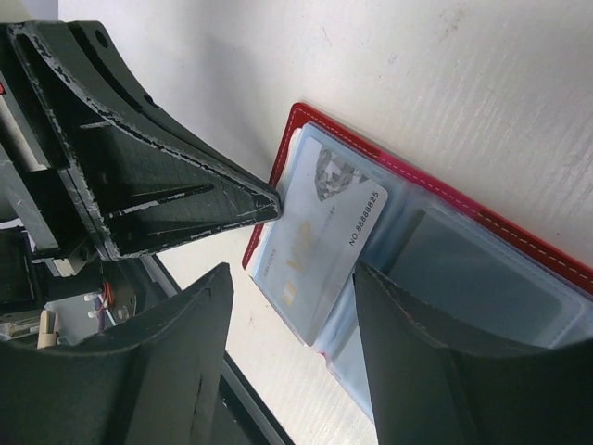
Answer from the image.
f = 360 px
[request] The wallet at (464,260) sideways from the fingers: how far?
(a) 0.059 m right
(b) 0.059 m left
[reply] (a)
[request] Which way, and how far, should the hand shift sideways to be centered on the silvery-white credit card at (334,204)?
[reply] 0.018 m right
[request] Is the silvery-white credit card still farther away than 0.056 m along the line the tool tip is pointing?
(a) Yes
(b) No
[reply] (b)
[request] depth from camera for the wallet at (464,260)
(a) 0.049 m
(b) 0.194 m
(c) 0.123 m
(d) 0.078 m
[reply] (c)
